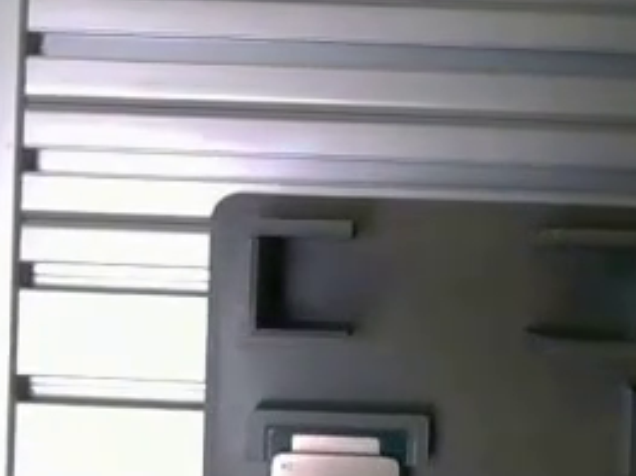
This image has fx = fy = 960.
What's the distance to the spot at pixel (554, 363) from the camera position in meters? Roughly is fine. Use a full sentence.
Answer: The range from the camera to the spot at pixel (554, 363) is 0.32 m.
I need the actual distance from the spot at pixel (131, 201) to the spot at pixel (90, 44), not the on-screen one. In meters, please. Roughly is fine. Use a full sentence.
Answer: The distance from the spot at pixel (131, 201) to the spot at pixel (90, 44) is 0.06 m.
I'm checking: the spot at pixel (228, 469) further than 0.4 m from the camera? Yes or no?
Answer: No
